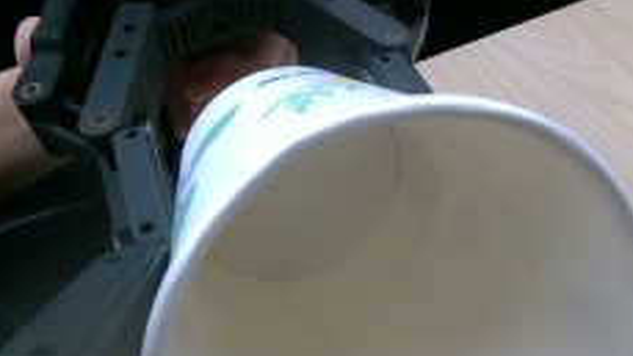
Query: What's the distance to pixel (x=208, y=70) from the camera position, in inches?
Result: Approx. 8 in
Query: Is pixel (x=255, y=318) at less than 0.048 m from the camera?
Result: No
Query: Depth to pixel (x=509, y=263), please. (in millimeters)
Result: Approx. 93 mm
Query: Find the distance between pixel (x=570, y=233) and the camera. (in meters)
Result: Approx. 0.08 m
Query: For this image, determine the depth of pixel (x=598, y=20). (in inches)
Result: Approx. 17 in
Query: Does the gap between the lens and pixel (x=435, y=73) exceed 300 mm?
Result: Yes
